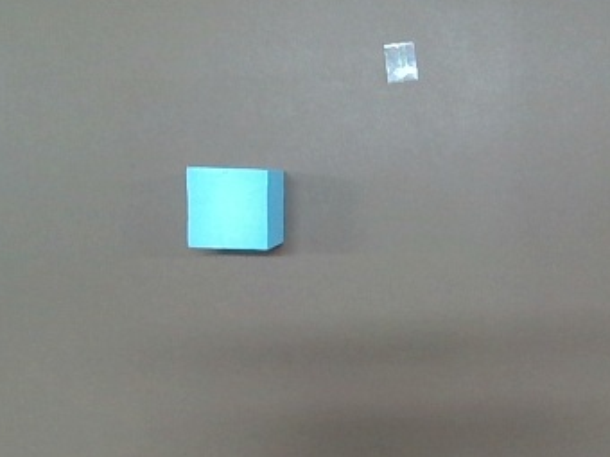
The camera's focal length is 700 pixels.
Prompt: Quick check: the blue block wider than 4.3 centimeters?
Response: Yep.

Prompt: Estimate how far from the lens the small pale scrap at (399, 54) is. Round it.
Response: Estimated at 55 centimeters.

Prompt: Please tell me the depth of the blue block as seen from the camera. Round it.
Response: Around 53 centimeters.

